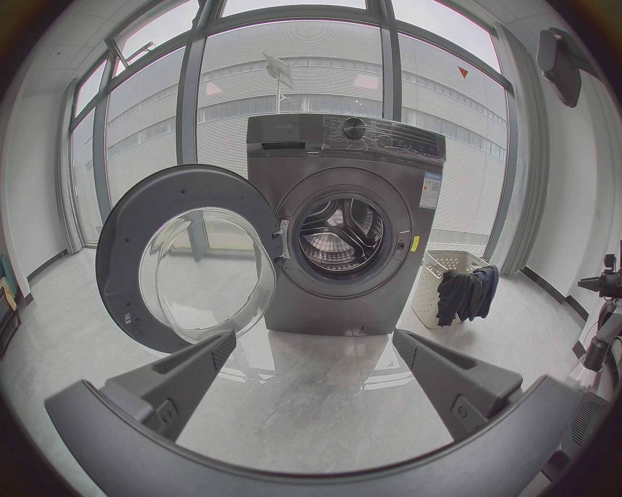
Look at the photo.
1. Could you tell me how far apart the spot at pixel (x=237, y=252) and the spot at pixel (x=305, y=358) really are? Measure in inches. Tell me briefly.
Estimated: 21.0 inches.
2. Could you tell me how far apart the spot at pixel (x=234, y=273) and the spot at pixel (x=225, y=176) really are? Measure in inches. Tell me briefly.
Estimated: 8.2 inches.
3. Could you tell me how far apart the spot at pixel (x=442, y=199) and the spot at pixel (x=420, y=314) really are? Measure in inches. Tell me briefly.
Estimated: 40.3 inches.
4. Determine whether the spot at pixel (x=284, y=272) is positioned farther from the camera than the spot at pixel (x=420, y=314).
no
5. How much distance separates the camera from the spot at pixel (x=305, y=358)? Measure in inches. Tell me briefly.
Maybe 24.0 inches.
